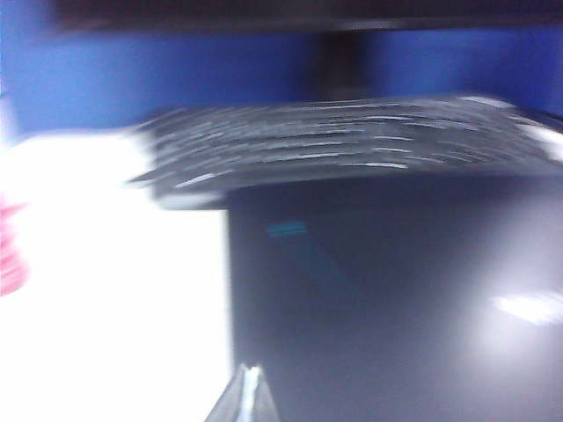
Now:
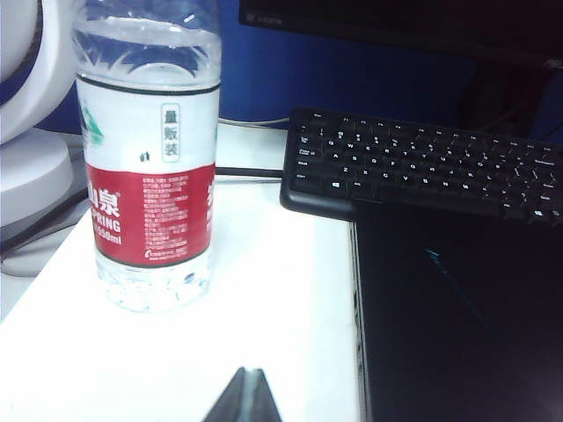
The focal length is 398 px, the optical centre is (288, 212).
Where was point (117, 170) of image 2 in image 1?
out of view
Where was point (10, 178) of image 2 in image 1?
out of view
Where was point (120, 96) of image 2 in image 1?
out of view
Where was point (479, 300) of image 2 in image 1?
[334, 258]
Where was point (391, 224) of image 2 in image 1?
[255, 204]
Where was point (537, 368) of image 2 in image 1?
[383, 308]
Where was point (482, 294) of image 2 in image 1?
[337, 252]
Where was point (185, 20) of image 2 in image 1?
out of view
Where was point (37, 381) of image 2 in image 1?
out of view
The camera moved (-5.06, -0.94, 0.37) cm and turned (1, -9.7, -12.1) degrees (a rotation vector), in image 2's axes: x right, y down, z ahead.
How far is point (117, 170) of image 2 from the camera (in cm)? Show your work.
In image 1: out of view, so can't triangulate
Estimated depth ≈ 17.9 cm
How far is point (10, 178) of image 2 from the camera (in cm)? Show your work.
In image 1: out of view, so can't triangulate
Estimated depth ≈ 33.0 cm
